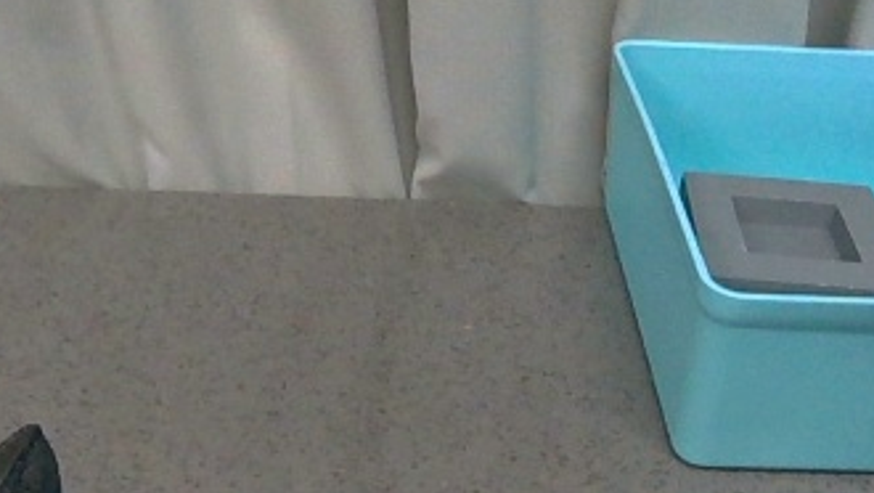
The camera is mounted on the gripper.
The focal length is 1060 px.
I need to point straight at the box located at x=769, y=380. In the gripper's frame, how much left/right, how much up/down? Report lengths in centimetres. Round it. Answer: Right 15 centimeters and down 19 centimeters
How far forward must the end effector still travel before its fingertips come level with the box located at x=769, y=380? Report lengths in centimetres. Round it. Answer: Approx. 27 centimeters
